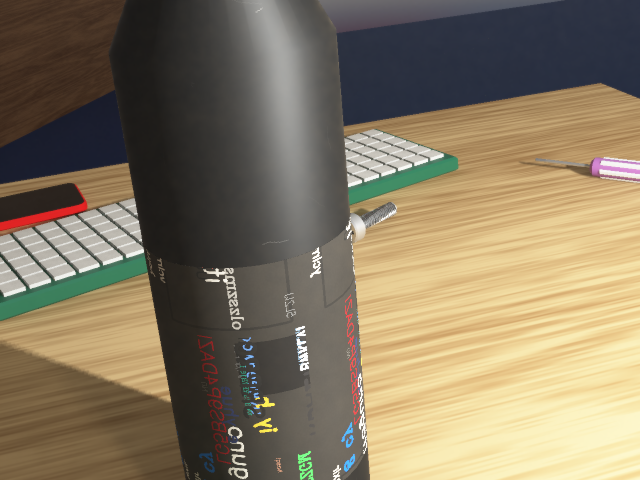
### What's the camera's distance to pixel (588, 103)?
It's about 101.1 centimetres away.

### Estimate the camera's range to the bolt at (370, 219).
Depth: 72.9 centimetres.

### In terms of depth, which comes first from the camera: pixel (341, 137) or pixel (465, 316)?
Pixel (341, 137) is nearer.

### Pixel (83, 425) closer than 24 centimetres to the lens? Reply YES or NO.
NO

